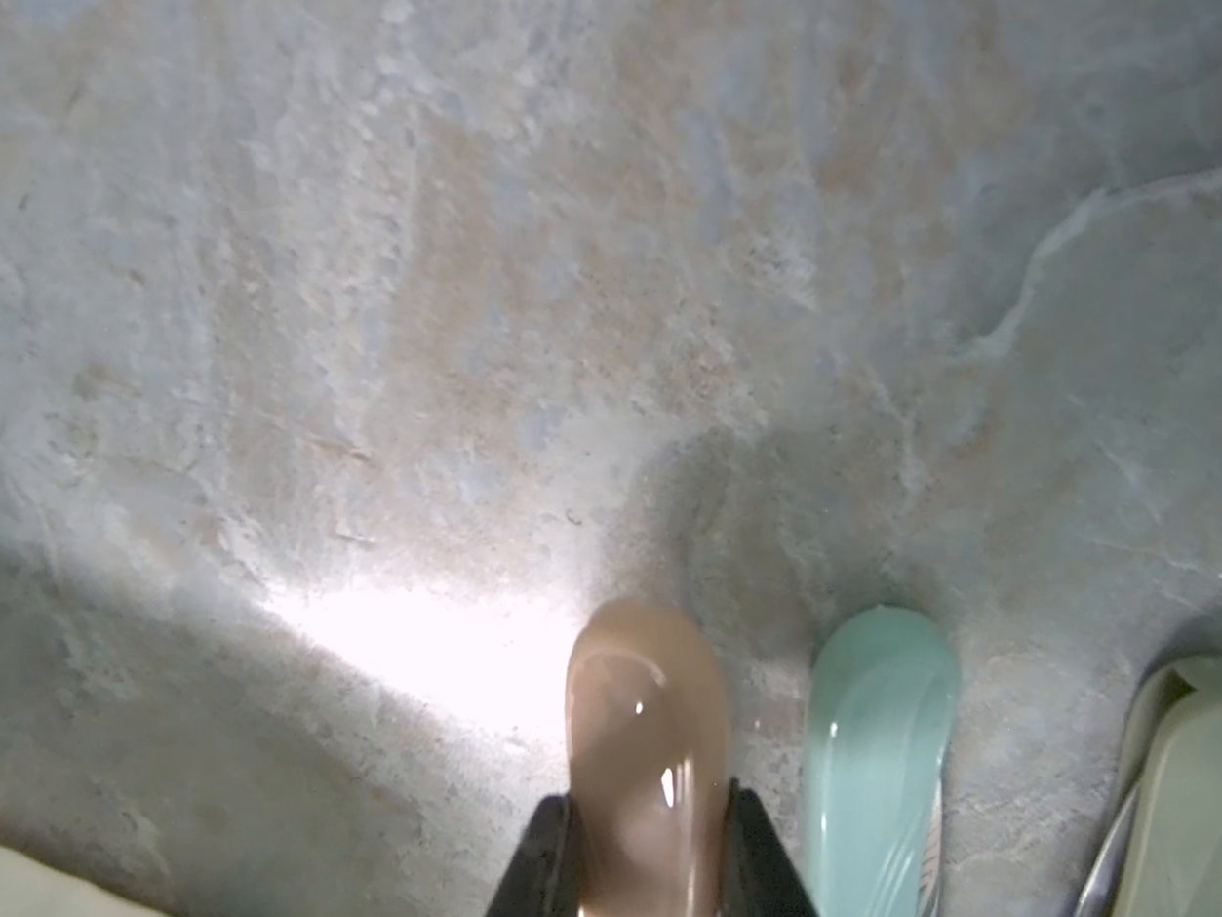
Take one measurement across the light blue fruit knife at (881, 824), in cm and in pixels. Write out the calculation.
Physical span ~ 2.5 cm
Endpoints: (805, 818), (939, 830)
Span in the image = sqrt((939 - 805)**2 + (830 - 818)**2) = 135 px
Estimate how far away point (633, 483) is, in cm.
10.7
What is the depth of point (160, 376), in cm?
10.6
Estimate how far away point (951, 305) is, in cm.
9.7
